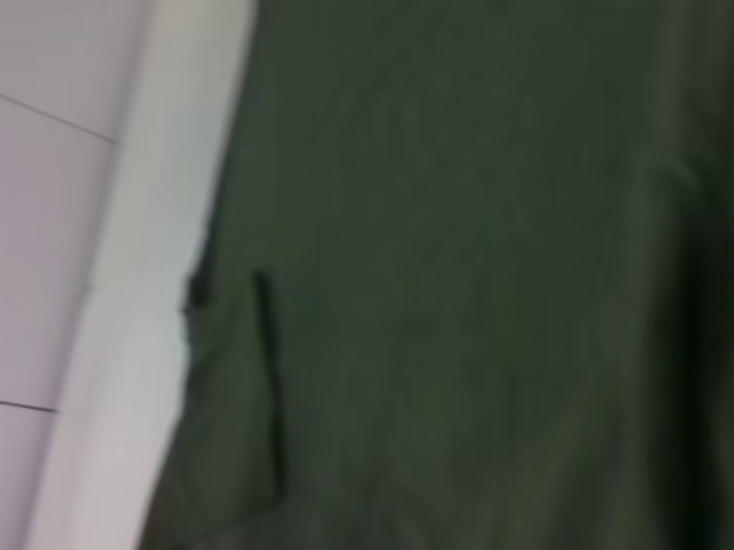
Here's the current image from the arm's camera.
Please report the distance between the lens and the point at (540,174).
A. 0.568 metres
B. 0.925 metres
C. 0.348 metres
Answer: C.
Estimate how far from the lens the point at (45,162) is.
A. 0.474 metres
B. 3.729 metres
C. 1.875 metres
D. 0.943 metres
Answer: D.
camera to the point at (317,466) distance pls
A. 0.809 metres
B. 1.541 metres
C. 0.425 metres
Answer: C.
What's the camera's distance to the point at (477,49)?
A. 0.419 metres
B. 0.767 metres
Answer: A.
